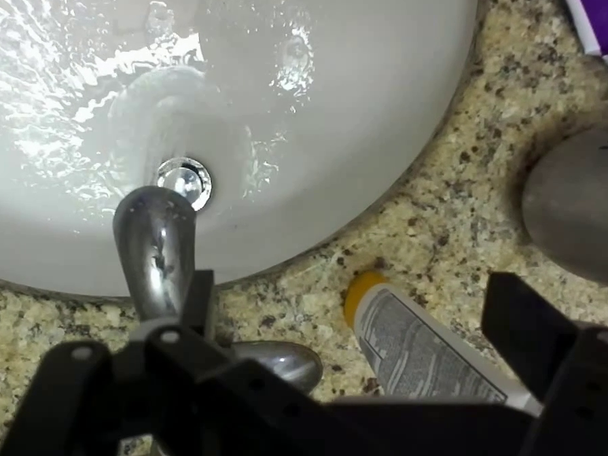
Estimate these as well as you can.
- Does pixel (404, 127) sit beyond the 80 centimeters mark from the camera?
= No.
- Does pixel (303, 208) sit beyond the 40 centimeters mark from the camera?
= No.
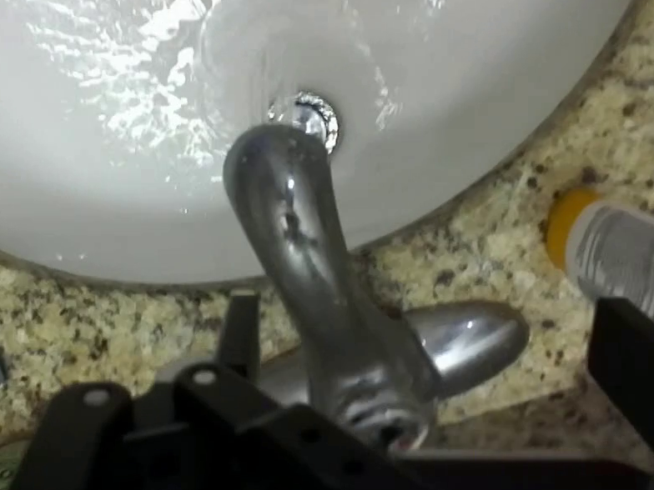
- Does pixel (287, 277) sit beyond the 10 centimeters mark from the camera?
= Yes.
- Does pixel (418, 267) sit beyond the 10 centimeters mark from the camera?
= Yes.
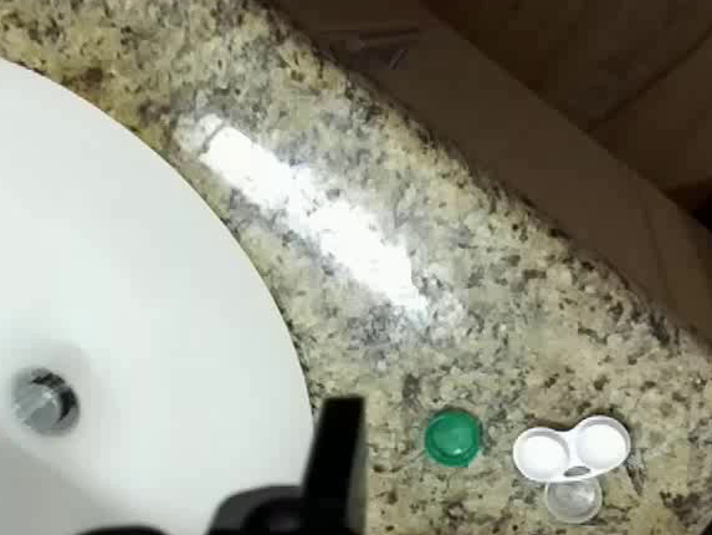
- Does pixel (0, 189) sit beyond the 40 centimeters mark from the camera?
= Yes.
- Does pixel (119, 64) sit beyond the 40 centimeters mark from the camera?
= Yes.
